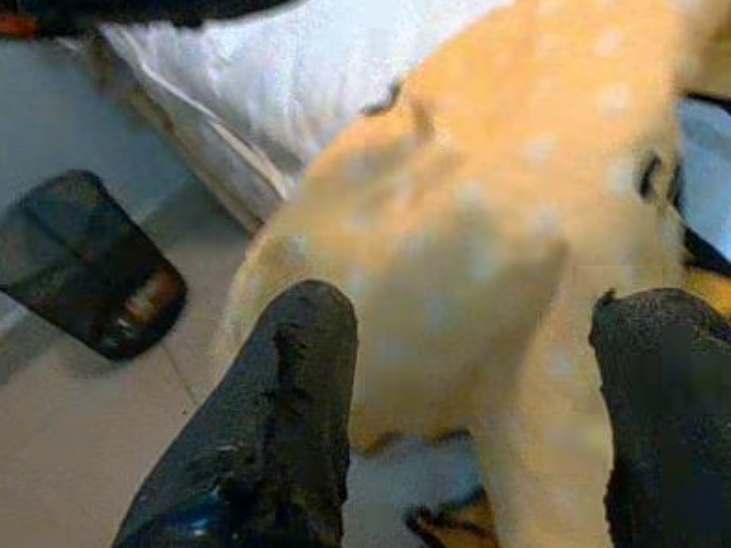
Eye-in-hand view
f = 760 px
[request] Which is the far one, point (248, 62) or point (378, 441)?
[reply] Ranking point (248, 62) and point (378, 441) by depth, the farther comes out as point (248, 62).
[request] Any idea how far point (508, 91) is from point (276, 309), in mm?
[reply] The 3D distance between point (508, 91) and point (276, 309) comes to 195 millimeters.
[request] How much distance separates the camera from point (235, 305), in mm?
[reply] Point (235, 305) is at a depth of 317 millimeters.
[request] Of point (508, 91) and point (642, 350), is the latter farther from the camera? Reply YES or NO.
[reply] NO
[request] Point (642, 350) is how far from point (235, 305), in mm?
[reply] Between point (235, 305) and point (642, 350), the distance is 247 millimeters.
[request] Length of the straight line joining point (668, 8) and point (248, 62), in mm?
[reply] The actual distance between point (668, 8) and point (248, 62) is close to 418 millimeters.
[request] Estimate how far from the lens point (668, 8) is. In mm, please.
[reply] The distance from the camera to point (668, 8) comes out to 234 millimeters.
